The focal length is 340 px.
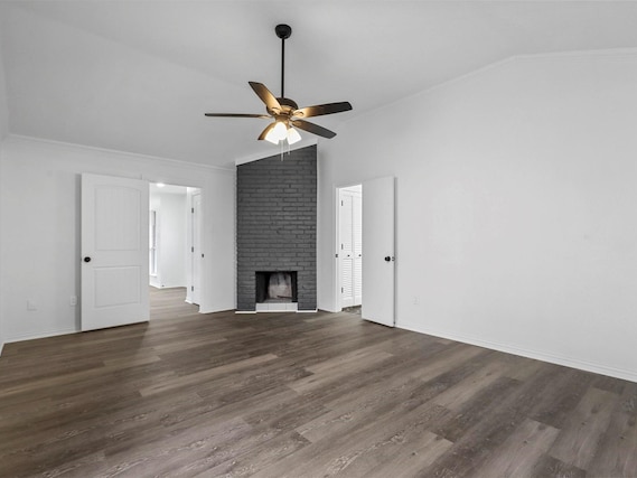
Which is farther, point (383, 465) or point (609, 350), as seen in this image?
point (609, 350)

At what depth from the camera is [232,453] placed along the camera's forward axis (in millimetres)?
1841

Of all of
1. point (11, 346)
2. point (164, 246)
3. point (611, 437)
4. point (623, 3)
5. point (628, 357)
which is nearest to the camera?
point (611, 437)

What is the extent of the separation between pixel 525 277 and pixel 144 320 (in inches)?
190

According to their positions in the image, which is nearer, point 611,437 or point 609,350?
point 611,437

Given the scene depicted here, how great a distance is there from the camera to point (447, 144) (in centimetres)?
397

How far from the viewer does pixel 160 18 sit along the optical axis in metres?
2.64

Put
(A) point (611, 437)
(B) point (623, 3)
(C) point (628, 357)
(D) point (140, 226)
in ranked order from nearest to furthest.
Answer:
(A) point (611, 437)
(B) point (623, 3)
(C) point (628, 357)
(D) point (140, 226)

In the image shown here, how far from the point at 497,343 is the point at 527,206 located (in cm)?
142

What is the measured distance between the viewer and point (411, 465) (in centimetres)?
174

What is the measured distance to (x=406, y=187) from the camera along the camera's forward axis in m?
4.35

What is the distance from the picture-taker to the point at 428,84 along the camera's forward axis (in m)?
3.94

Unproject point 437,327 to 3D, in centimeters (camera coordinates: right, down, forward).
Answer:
(140, 104, 404)

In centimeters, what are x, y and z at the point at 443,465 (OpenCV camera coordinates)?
(64, 115, 174)

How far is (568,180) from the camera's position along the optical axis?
3.10 m

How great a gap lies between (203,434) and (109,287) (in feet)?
11.1

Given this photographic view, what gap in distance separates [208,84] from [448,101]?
2693 mm

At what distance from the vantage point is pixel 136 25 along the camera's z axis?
2727mm

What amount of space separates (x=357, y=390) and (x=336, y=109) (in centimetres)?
220

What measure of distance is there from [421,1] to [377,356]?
9.86ft

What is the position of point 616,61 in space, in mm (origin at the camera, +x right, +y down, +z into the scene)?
(2508, -1499, 2872)

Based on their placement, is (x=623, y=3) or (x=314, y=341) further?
(x=314, y=341)

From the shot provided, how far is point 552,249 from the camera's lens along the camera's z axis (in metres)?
3.19
